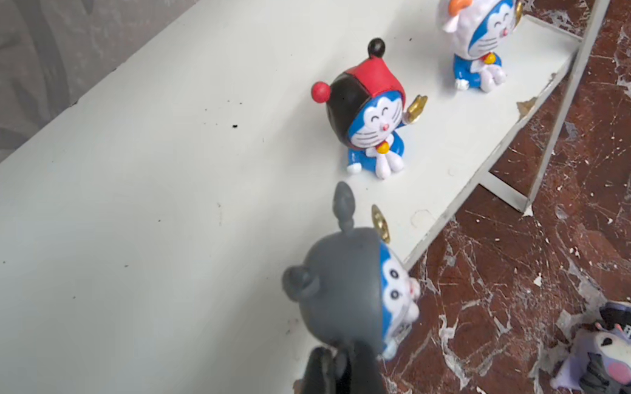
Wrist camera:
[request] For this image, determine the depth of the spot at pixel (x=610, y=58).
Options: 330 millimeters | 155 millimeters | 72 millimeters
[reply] 330 millimeters
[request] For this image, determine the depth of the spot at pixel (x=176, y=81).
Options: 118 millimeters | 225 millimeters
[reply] 225 millimeters
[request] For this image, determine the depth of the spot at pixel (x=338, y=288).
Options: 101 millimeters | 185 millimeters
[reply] 101 millimeters
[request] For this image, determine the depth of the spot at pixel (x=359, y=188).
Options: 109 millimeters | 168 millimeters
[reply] 168 millimeters
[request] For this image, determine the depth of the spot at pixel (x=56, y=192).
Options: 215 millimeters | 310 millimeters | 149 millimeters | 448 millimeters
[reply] 215 millimeters
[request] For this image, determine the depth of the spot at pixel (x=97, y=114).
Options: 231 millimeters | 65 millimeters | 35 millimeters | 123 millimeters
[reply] 231 millimeters
